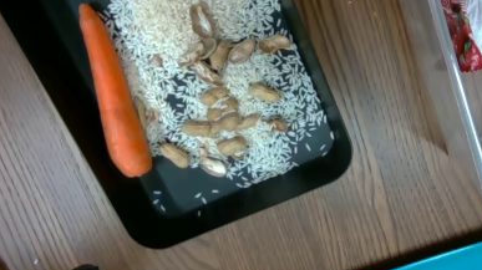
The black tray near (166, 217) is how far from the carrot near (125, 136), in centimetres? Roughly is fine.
About 8 cm
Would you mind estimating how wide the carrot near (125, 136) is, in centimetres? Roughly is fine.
About 2 cm
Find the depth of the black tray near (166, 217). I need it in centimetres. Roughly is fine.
About 35 cm
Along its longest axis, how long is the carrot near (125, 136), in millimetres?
About 134 mm
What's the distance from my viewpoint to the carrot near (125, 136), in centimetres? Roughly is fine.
About 31 cm
